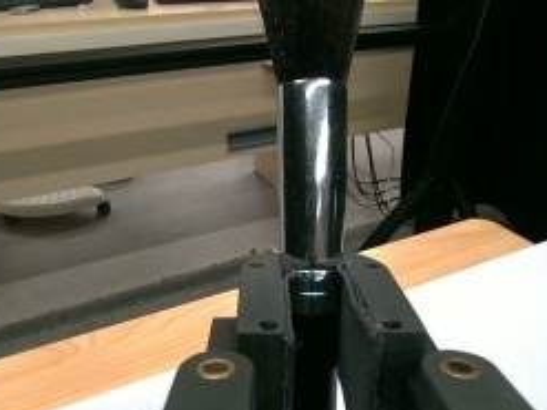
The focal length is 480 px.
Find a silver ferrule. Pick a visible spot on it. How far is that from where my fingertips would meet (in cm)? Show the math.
Where the fingertips would meet: at (303, 297), depth ≈ 11.4 cm
Silver ferrule: at (311, 98), depth ≈ 8.3 cm
Ahead = object depth - fingertip depth = 8.3 - 11.4 = -3.1 cm
Right of the fingertips ≈ -0.1 cm
Down from the fingertips ≈ -3.6 cm
Total distance = √(ahead² + right² + down²) = √((-3.1)² + (-0.1)² + (-3.6)²) = 4.8 cm
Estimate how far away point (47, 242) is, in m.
1.71
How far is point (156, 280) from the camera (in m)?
1.52
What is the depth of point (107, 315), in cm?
138.3
